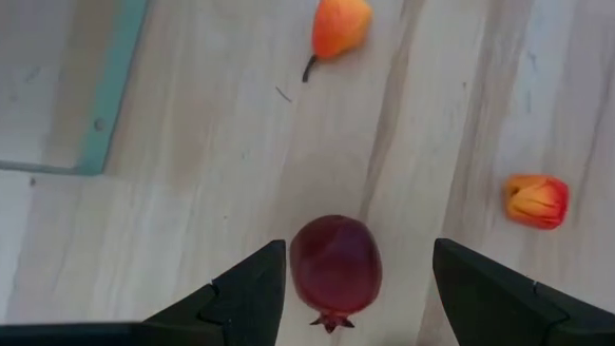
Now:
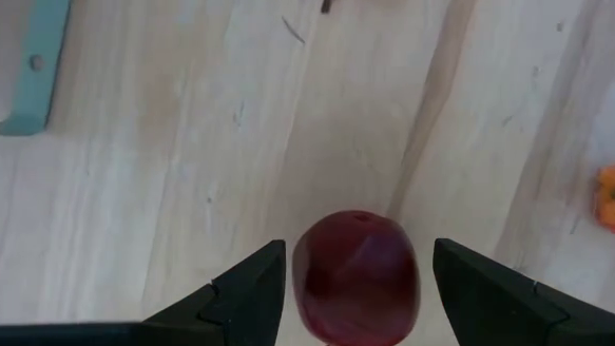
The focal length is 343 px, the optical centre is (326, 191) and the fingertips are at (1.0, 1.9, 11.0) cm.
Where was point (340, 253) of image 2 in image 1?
[322, 240]
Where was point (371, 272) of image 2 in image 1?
[344, 252]
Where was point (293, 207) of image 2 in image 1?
[288, 217]
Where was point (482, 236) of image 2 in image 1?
[428, 231]
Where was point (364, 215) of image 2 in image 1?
[339, 217]
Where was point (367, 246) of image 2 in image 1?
[340, 234]
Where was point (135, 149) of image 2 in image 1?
[169, 184]
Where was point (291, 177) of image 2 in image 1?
[285, 196]
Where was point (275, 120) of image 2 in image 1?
[273, 157]
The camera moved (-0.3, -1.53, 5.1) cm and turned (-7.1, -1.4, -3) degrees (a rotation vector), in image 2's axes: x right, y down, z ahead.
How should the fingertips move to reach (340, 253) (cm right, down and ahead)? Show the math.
Match in image 1: (322, 240)
Lens distortion: small
Without the rotation = (322, 240) rotated by (7.1, 1.4, 3) degrees = (329, 197)
Shift in y = 197 − 253 = -56 px
Pixels from centre = 197 − 191 = 6 px
Depth = (focal length × move down − pixels from centre × move ahead) / shift = (343 × (-1.53) − 6 × 5.1) / (-56) = (-524.79 − 30.6) / (-56) = -555.39 / (-56) = 9.9 cm
Right of the camera = (x − centre x) × depth / focal length = (340 − 326) × 9.9 / 343 = 0.4 cm
Down from the camera = (y − centre y) × depth / focal length = (253 − 191) × 9.9 / 343 = 1.8 cm
Offset = (right, down, depth) − fingertips = (0.4, 1.8, 9.9) − (1.0, 1.9, 11.0) = (-0.6, -0.1, -1.1) cm
Between the fingers? yes
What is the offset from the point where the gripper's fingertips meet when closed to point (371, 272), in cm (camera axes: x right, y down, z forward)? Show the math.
Match in image 1: (344, 252)
Lens distortion: small
Without the rotation = (344, 252) rotated by (7.1, 1.4, 3) degrees = (350, 210)
Shift in y = 210 − 272 = -62 px
Pixels from centre = 210 − 191 = 19 px
Depth = (focal length × move down − pixels from centre × move ahead) / shift = (343 × (-1.53) − 19 × 5.1) / (-62) = (-524.79 − 96.9) / (-62) = -621.69 / (-62) = 10.0 cm
Right of the camera = (x − centre x) × depth / focal length = (371 − 326) × 10.0 / 343 = 1.3 cm
Down from the camera = (y − centre y) × depth / focal length = (272 − 191) × 10.0 / 343 = 2.4 cm
Offset = (right, down, depth) − fingertips = (1.3, 2.4, 10.0) − (1.0, 1.9, 11.0) = (0.3, 0.5, -1.0) cm
Between the fingers? yes
